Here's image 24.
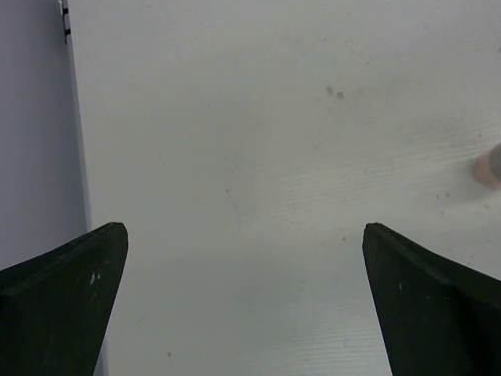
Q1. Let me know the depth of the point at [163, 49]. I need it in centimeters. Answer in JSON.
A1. {"answer_cm": 43.6}

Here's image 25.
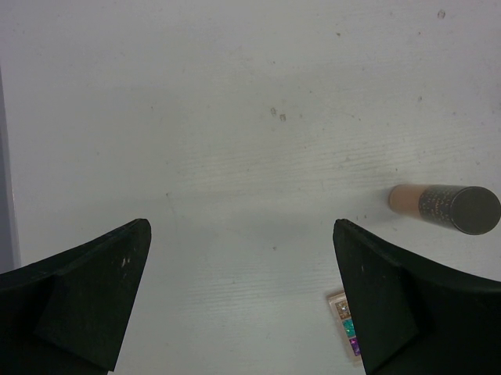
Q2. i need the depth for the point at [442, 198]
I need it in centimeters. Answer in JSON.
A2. {"answer_cm": 19.4}

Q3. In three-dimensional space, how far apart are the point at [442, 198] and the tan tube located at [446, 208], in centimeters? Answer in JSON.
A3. {"answer_cm": 0.8}

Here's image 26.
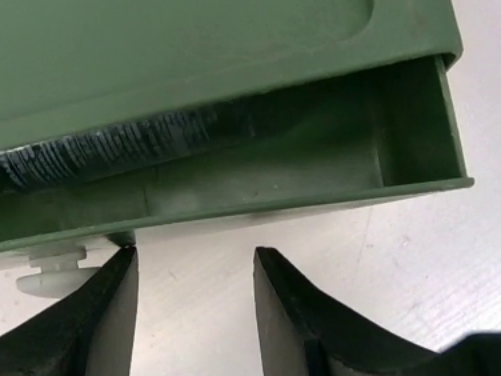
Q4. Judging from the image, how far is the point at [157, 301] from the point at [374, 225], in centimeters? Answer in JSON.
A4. {"answer_cm": 13.3}

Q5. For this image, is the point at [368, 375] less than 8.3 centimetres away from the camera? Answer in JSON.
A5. {"answer": true}

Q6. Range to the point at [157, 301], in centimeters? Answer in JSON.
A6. {"answer_cm": 31.1}

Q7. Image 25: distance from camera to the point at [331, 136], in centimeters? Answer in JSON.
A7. {"answer_cm": 30.2}

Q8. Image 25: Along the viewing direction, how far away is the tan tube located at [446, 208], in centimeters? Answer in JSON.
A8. {"answer_cm": 18.8}

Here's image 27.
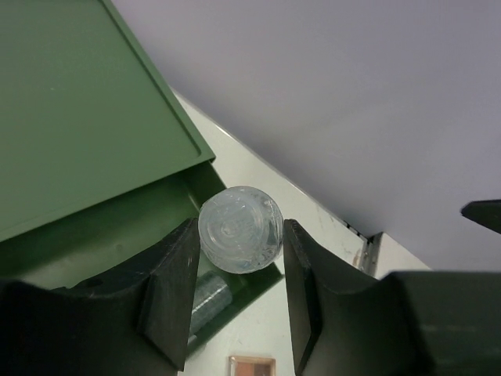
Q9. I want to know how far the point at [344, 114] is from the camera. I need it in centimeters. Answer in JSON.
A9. {"answer_cm": 51.7}

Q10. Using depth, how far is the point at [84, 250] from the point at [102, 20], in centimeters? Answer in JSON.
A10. {"answer_cm": 21.0}

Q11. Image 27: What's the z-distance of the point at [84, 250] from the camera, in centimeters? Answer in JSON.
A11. {"answer_cm": 25.5}

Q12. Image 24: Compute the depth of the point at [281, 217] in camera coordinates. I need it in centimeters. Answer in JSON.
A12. {"answer_cm": 37.7}

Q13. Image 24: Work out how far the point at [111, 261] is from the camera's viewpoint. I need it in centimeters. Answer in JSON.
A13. {"answer_cm": 13.6}

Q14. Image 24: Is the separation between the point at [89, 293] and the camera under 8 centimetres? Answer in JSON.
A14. {"answer": false}

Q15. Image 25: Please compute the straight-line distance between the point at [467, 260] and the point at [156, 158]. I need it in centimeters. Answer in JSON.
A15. {"answer_cm": 32.6}

